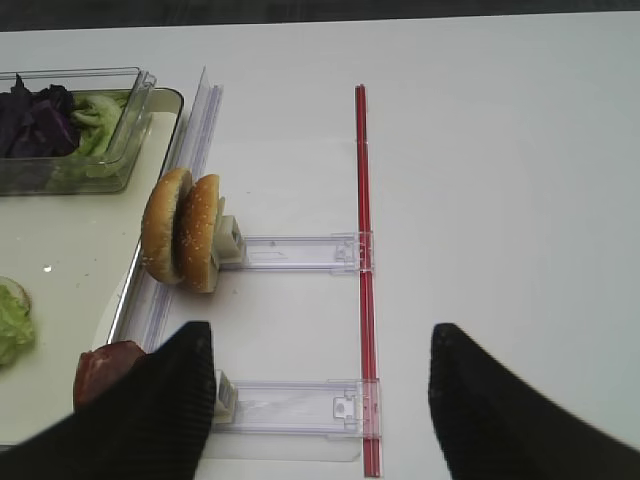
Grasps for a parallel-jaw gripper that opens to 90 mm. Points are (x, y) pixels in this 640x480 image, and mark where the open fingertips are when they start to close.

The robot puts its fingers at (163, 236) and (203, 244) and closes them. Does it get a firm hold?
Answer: No

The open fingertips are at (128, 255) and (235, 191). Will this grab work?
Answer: Yes

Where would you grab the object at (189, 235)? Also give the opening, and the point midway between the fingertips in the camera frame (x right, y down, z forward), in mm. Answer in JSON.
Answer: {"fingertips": [[129, 253], [236, 192]], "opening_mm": 89, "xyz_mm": [-102, -3, 363]}

